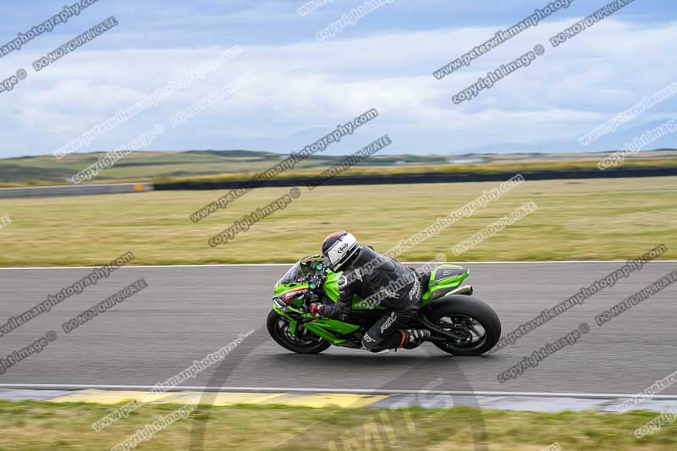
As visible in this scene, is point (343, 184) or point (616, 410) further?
point (343, 184)

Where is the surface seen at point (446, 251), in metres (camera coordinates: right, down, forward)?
(2.32, 0.56, 32.47)

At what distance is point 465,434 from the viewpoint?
36.1ft

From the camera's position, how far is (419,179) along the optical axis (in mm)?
75875

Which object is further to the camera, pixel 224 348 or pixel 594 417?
pixel 224 348

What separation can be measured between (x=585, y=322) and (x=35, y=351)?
6.73 meters

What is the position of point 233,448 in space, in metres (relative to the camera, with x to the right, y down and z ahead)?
(-0.75, 1.60, 10.80)

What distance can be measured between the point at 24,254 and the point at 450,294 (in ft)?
74.6

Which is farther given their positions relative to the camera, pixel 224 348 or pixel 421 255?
pixel 421 255

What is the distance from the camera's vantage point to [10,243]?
4144cm

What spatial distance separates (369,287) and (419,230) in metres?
25.1

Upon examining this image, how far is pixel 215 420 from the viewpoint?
12.2m

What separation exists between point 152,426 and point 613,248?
67.4 ft

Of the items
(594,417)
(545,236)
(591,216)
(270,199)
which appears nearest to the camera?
(594,417)

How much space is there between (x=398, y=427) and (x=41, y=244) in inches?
1171

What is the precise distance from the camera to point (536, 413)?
12086 mm

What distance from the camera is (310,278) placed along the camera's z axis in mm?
16562

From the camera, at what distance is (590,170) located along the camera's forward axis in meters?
76.1

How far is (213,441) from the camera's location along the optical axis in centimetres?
1116

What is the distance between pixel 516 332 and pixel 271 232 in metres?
24.2

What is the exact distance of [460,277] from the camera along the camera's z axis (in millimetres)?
15969

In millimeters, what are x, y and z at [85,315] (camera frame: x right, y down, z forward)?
(-3714, 1314, 22172)

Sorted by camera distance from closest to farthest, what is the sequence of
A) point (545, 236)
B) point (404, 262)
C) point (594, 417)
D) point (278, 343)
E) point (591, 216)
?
point (594, 417) → point (278, 343) → point (404, 262) → point (545, 236) → point (591, 216)
